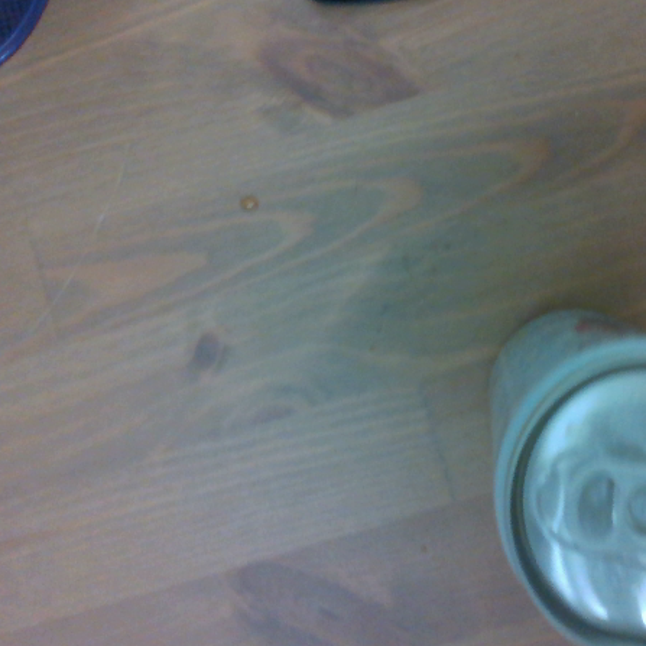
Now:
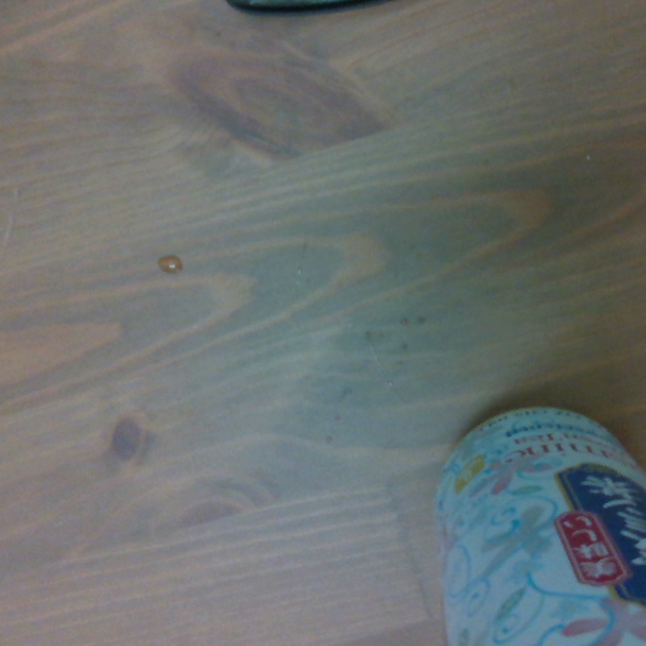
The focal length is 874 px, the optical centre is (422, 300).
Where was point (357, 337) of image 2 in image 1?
[397, 260]
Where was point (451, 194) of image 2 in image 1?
[471, 145]
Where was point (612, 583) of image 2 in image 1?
moved
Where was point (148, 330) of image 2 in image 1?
[228, 257]
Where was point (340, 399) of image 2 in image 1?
[382, 311]
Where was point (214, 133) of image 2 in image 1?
[286, 100]
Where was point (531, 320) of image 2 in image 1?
[535, 244]
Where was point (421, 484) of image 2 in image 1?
[448, 381]
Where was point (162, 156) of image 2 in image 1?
[244, 118]
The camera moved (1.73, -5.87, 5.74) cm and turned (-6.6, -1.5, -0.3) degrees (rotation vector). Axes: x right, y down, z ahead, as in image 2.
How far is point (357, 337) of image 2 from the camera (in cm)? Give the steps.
In image 1: (397, 260)
Lens distortion: small
With the camera's turn undone = (397, 260) rotated by (6.6, 1.5, 0.3) degrees = (420, 158)
Parallax in y = 158 - 337 = -179 px
Pixels from centre = 158 - 300 = -142 px
Depth = (focal length * move down - pixels from centre * move ahead) / parallax = (874 * (-5.87) - (-142) * 5.74) / (-179) = (-5130.38 - (-815.08)) / (-179) = -4315.3 / (-179) = 24.1 cm
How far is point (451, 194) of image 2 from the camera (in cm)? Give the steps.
In image 1: (471, 145)
Lens distortion: small
With the camera's turn undone = (471, 145) rotated by (6.6, 1.5, 0.3) degrees = (497, 38)
Parallax in y = 38 - 194 = -156 px
Pixels from centre = 38 - 300 = -262 px
Depth = (focal length * move down - pixels from centre * move ahead) / parallax = (874 * (-5.87) - (-262) * 5.74) / (-156) = (-5130.38 - (-1503.88)) / (-156) = -3626.5 / (-156) = 23.2 cm
